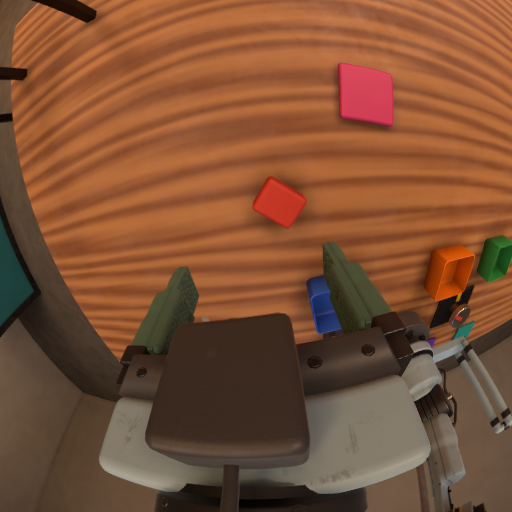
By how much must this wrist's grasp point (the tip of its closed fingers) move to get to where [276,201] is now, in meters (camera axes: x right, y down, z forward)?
(0.026, -0.081, 0.122)

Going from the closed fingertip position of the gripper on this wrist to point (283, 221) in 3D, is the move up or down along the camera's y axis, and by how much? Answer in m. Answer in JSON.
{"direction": "up", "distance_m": 0.057}

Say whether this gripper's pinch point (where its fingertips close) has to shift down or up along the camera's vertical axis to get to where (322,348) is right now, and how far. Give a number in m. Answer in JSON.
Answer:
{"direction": "down", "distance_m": 0.019}

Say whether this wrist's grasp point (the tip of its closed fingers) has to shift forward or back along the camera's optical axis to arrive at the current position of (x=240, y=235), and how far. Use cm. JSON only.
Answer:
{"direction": "forward", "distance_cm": 18.3}

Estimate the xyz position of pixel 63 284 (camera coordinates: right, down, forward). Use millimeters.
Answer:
(-1669, 247, 1426)

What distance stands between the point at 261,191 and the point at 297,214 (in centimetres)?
5.6

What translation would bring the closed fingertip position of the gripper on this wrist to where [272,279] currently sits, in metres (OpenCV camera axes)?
(0.027, 0.029, 0.219)

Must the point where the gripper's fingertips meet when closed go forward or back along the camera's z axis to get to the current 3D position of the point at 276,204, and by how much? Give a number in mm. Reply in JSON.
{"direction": "forward", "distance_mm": 124}

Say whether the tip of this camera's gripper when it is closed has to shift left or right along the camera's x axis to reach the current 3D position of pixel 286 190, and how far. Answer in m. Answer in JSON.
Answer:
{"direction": "right", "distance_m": 0.038}

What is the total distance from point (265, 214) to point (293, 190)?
0.159 ft

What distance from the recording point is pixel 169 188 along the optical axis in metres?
0.307

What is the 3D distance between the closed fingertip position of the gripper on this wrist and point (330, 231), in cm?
21.5

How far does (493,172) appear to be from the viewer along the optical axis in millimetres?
249

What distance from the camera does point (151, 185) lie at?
0.305 meters

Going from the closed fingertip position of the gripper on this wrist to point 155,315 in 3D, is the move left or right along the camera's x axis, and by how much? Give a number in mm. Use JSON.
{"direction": "left", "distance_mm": 55}

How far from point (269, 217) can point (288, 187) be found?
0.047 metres

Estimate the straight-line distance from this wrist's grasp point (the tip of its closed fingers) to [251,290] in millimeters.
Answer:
237

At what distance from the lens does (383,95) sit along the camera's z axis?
0.219 meters

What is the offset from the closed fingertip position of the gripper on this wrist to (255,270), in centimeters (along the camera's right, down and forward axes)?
(-0.1, 1.3, 21.2)

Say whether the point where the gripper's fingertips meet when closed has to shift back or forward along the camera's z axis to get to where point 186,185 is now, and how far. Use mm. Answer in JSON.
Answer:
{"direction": "forward", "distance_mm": 147}
